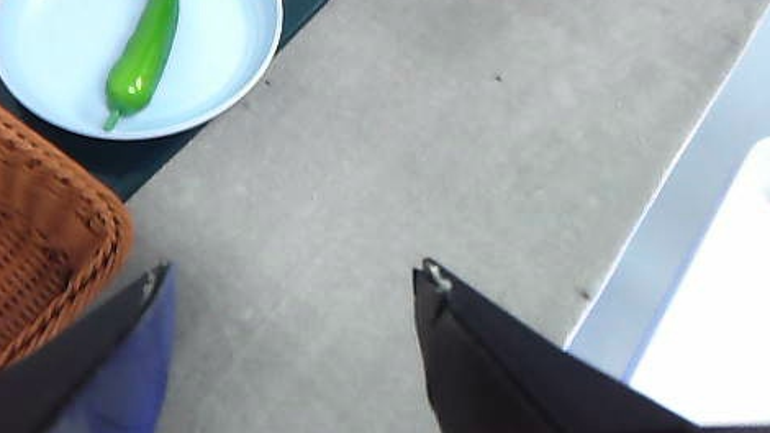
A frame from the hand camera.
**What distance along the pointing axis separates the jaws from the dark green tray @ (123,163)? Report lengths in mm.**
338 millimeters.

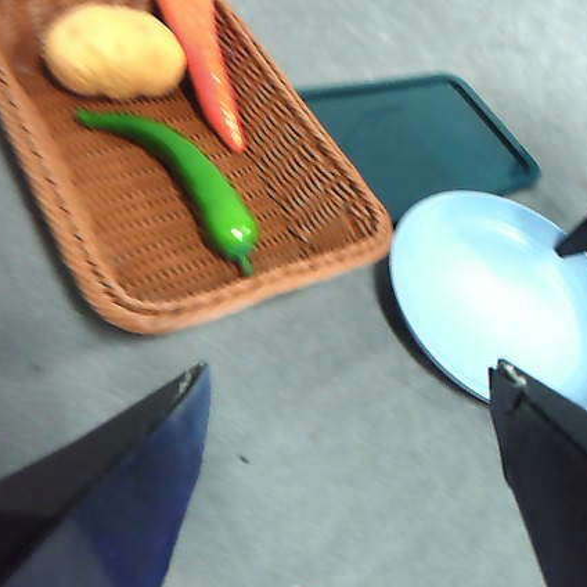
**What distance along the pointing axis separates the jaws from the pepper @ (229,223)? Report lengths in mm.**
258 millimeters.

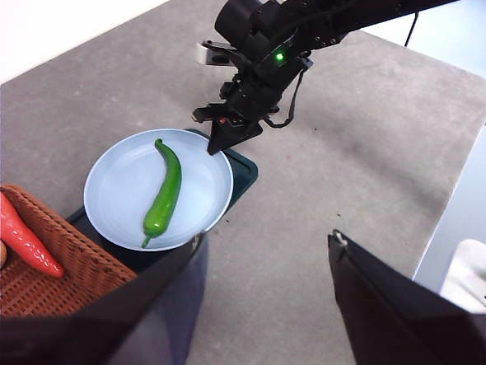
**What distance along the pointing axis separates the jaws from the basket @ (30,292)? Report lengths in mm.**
250 millimeters.

